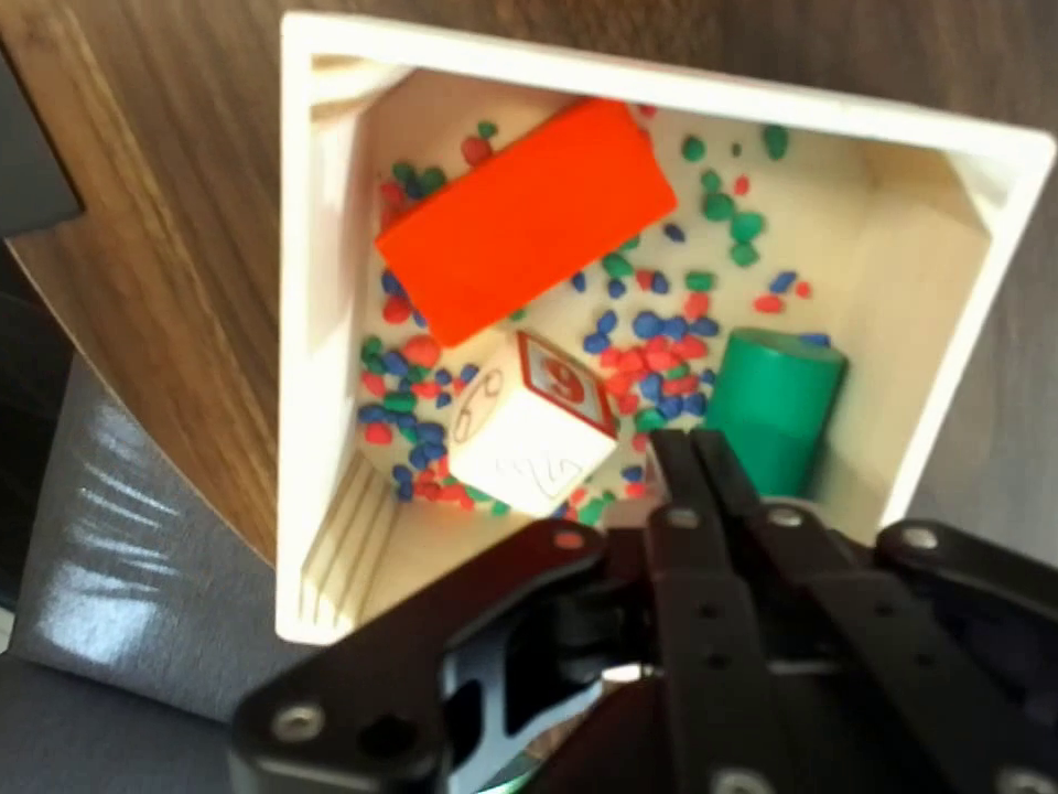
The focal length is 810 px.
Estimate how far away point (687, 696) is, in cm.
8.1
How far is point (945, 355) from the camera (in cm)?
16.3
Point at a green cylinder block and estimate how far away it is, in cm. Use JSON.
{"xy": [777, 401], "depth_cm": 20.2}
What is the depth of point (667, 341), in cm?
21.5
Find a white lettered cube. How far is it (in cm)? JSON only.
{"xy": [537, 429], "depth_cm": 19.7}
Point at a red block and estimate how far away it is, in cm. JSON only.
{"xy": [528, 222], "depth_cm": 17.0}
